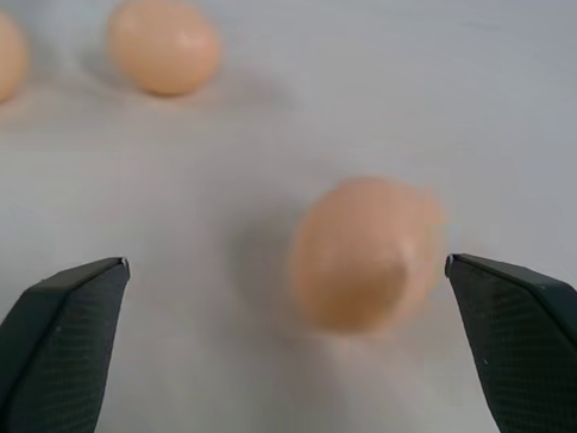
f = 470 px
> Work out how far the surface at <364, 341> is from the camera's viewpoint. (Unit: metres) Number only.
0.131
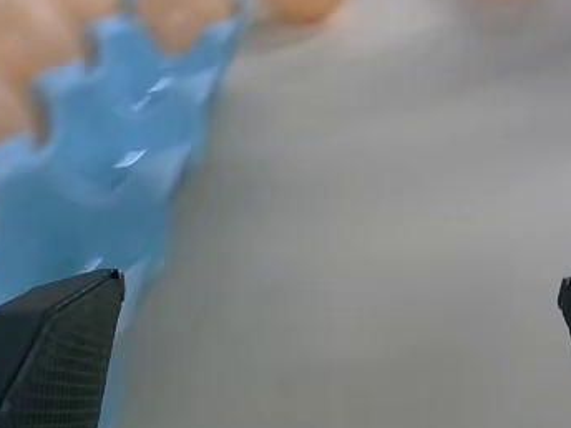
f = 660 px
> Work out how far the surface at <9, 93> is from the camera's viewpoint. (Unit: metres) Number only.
0.197
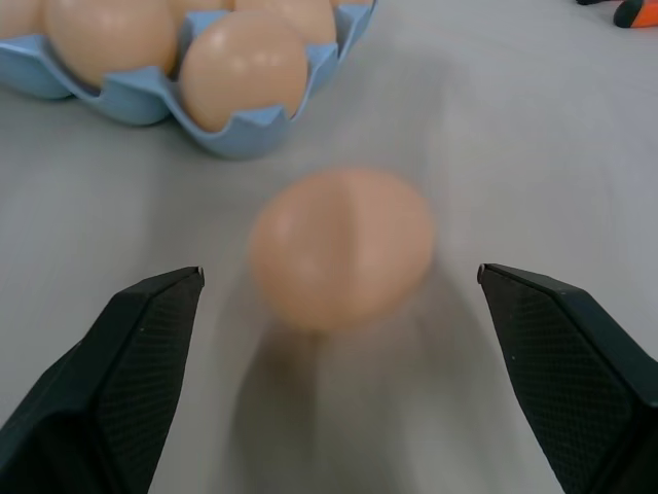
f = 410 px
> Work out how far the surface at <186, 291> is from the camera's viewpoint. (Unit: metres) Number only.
0.088
